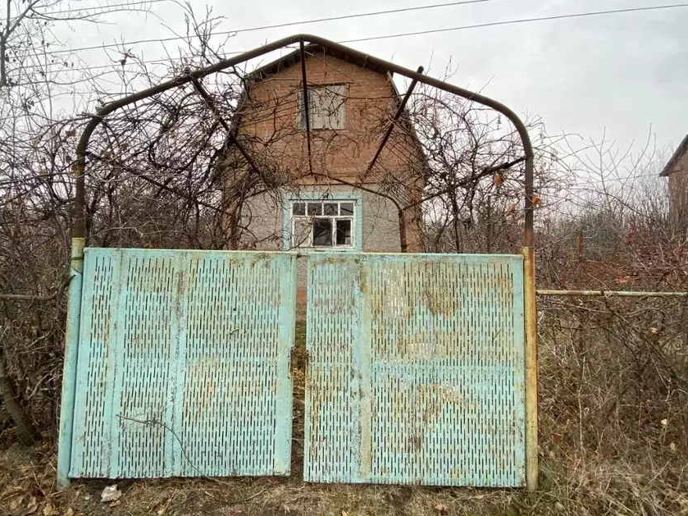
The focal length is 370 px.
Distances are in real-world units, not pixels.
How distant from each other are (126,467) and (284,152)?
380cm

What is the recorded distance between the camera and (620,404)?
323 centimetres

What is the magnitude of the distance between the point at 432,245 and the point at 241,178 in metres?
2.82

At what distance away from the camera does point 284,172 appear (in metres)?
4.98

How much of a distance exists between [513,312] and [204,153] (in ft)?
10.6

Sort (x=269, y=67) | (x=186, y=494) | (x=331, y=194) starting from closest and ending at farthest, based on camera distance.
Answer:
(x=186, y=494), (x=269, y=67), (x=331, y=194)

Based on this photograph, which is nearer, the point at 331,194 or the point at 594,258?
the point at 594,258

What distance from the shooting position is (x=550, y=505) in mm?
2619

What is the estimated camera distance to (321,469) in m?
2.62

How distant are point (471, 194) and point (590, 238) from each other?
573cm

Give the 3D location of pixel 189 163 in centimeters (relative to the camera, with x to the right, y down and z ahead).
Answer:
(-162, -99, 377)

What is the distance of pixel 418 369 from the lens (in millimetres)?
2645

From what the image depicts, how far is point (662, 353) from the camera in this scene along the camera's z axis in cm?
316

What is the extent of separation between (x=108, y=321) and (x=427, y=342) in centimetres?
221

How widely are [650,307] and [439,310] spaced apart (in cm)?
185

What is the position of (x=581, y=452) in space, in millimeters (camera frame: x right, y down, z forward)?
(1780, 1453, 2988)

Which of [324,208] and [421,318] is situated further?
[324,208]

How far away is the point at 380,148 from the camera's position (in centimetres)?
440

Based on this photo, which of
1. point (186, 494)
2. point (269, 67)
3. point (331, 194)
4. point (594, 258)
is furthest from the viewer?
point (331, 194)

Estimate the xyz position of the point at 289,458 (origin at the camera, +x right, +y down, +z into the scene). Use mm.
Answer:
(-384, 1375, 2621)

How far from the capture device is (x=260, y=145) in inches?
194

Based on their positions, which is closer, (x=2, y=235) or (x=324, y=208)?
(x=2, y=235)

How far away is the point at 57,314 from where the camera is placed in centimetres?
276
